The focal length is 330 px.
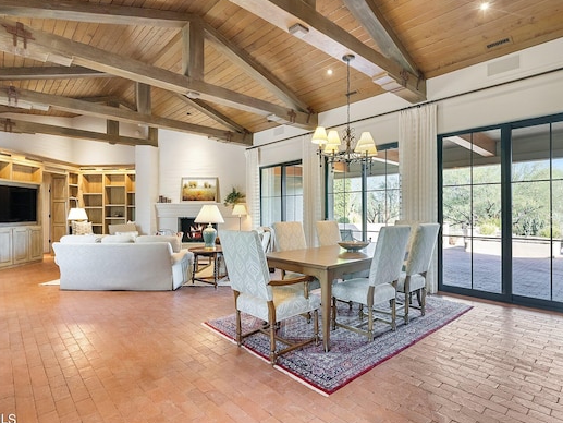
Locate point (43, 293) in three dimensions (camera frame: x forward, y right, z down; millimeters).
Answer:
(5036, -3600, 1239)

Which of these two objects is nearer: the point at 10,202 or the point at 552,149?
the point at 552,149

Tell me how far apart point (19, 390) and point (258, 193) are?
6.38 m

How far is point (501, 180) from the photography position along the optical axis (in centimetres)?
431

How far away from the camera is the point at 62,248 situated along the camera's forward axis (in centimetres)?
503

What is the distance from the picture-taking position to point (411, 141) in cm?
501

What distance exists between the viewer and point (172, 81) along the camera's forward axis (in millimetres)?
4522

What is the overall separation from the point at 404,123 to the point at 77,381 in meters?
5.04

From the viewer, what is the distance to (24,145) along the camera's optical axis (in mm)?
7948

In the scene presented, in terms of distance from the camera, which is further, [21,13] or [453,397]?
[21,13]

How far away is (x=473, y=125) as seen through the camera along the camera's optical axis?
4485 millimetres

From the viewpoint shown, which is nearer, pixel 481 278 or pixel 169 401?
pixel 169 401

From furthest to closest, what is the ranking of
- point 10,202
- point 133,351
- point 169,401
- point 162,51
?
point 10,202
point 162,51
point 133,351
point 169,401

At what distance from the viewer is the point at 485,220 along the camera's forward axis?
14.8ft

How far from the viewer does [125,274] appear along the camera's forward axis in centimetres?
506

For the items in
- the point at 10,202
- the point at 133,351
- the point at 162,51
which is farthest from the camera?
the point at 10,202

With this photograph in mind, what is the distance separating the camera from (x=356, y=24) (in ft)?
14.1

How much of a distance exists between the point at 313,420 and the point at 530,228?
3.80m

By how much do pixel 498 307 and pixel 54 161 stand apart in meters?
9.99

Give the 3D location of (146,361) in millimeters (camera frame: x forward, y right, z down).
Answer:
(2789, -1131, 1254)

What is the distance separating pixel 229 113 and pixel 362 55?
4.68m

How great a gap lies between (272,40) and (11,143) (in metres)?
6.71

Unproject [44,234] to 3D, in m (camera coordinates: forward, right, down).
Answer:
(9.09, -6.48, 0.63)
